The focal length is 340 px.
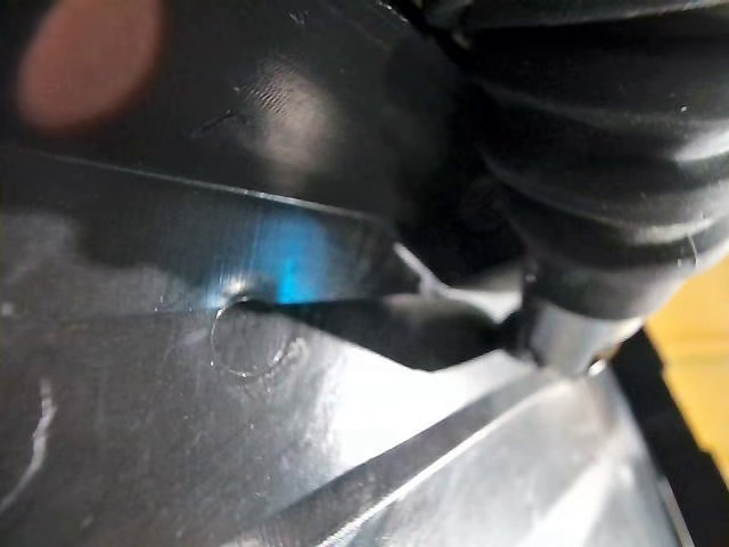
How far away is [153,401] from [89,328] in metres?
0.02

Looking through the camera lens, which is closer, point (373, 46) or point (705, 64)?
point (705, 64)

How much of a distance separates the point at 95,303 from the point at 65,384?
16 mm

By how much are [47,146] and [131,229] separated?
2.4 cm

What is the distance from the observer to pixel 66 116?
72mm

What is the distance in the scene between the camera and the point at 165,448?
73 mm

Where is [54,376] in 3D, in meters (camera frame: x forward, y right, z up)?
(0.065, -0.060, -0.017)

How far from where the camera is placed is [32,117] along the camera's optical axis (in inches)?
2.73

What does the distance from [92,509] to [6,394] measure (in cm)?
2.6

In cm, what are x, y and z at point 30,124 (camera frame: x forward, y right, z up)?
(7.0, -7.0, 3.3)

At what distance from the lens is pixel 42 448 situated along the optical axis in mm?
61

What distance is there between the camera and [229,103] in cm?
7.5

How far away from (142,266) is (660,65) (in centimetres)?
9.8

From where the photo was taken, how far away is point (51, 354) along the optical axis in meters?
0.07

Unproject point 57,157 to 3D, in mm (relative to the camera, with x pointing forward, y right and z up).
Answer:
(75, -69, 28)

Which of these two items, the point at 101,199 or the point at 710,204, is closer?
the point at 710,204

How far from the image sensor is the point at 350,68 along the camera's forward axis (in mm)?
72

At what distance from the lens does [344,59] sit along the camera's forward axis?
0.229 feet

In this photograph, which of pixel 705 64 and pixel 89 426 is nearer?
pixel 705 64

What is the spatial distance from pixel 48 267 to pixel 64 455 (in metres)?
0.04

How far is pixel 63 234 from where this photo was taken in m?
0.07
